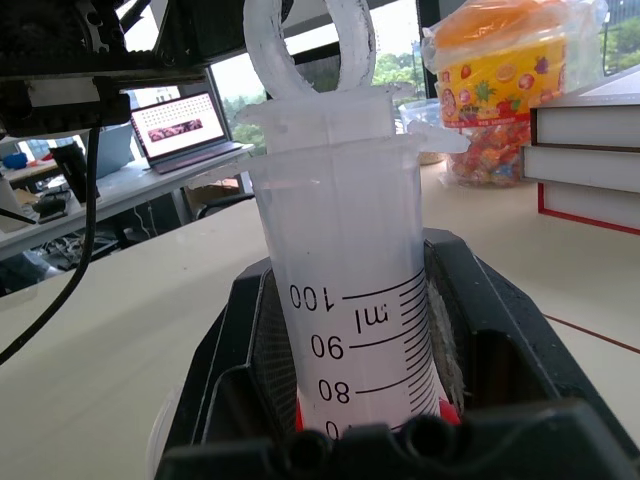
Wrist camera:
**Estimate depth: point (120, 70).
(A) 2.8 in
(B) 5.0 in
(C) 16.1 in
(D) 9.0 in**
B

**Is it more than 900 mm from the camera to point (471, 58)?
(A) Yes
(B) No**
B

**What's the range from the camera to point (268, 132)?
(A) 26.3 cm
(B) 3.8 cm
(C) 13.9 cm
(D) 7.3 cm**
D

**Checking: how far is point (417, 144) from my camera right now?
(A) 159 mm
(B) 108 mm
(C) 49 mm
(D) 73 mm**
D

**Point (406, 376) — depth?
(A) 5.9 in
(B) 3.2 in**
B

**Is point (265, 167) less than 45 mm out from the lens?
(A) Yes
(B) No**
B

